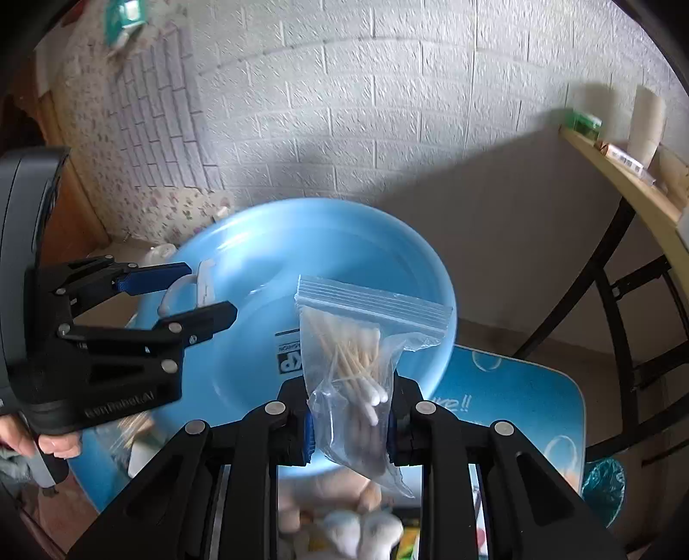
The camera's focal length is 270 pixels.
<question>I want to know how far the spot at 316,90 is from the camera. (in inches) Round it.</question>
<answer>approximately 17in</answer>
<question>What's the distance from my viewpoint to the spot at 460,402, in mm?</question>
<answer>approximately 203mm</answer>
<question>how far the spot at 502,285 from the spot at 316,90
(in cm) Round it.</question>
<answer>approximately 68cm</answer>
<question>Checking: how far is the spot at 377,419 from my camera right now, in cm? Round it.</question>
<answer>approximately 8cm</answer>
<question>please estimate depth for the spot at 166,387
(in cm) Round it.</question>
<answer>approximately 8cm</answer>
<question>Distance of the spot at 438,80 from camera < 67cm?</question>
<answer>yes</answer>
